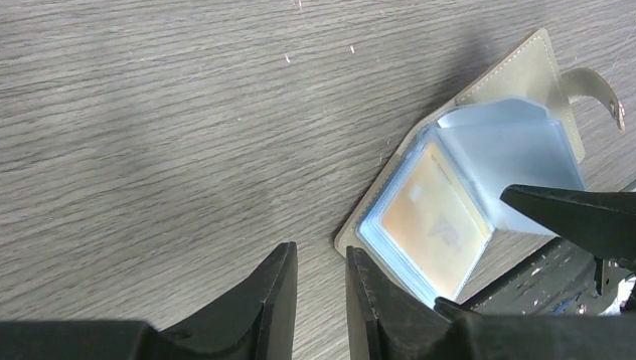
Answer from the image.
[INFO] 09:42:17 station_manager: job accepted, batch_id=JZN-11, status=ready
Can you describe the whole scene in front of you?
I'm looking down at a greyish surface with a wood-grain pattern, with my two dark fingers at the bottom of the view. To the right lies an open beige case with a strap-like tab, holding something pale blue with a raised flap and a tan panel. Another dark, pointed shape reaches in from the right edge, and a few tiny pale specks are scattered on the surface.
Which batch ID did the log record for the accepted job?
The log recorded batch ID JZN-11.
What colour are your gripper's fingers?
They are black.
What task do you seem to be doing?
Handling an open, flapped case
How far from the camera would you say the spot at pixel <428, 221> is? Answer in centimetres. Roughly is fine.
23
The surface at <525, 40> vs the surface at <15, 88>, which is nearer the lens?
surface at <15, 88>
